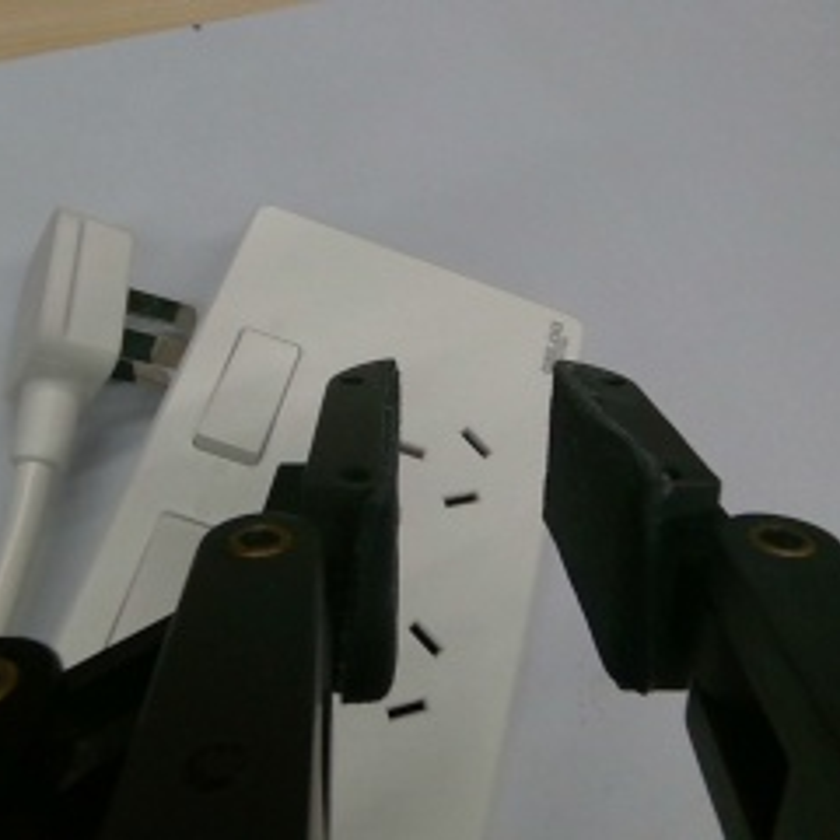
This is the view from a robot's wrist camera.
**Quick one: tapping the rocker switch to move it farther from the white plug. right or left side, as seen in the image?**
left

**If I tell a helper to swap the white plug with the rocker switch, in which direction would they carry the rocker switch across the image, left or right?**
left

